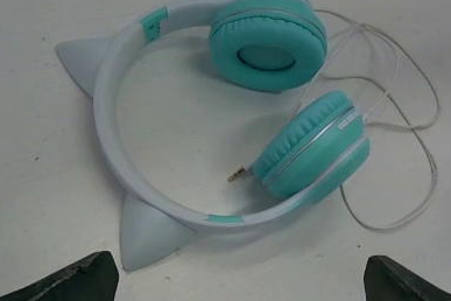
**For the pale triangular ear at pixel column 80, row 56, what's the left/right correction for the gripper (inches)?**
4.9 inches left

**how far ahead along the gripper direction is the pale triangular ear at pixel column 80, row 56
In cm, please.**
approx. 21.7 centimeters

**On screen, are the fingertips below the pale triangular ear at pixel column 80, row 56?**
yes

